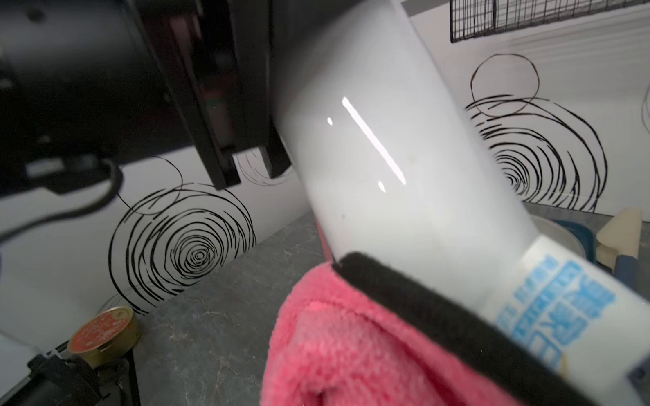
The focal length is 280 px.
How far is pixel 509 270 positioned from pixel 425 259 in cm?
1.8

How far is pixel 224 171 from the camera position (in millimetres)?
121

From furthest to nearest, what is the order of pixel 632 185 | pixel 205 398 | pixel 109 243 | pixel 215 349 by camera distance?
pixel 109 243 → pixel 632 185 → pixel 215 349 → pixel 205 398

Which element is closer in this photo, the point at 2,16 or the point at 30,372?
the point at 2,16

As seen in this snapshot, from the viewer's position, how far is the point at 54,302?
0.503 metres

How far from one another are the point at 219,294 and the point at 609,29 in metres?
0.776

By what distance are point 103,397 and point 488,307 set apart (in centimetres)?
54.2

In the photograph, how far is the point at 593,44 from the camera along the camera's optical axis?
444 millimetres

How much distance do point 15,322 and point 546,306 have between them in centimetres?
74.8

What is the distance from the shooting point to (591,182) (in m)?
0.510

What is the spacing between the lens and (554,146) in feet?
1.746

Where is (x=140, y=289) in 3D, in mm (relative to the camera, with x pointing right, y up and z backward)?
(-404, -176, -589)

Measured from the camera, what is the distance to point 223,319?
1.588 ft

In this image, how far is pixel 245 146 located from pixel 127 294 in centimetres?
64.6

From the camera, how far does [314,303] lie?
7.0 centimetres

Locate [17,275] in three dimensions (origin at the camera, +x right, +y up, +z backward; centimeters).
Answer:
(-53.6, -11.8, -46.4)

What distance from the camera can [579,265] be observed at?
6.1 centimetres

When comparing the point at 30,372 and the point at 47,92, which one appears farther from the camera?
the point at 30,372

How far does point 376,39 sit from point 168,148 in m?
0.077

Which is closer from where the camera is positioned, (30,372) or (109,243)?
(30,372)

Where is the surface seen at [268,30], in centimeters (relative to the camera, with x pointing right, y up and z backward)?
(-1.4, 3.9, -6.5)

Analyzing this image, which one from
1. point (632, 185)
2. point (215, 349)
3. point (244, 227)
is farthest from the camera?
point (244, 227)

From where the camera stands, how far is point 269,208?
760mm
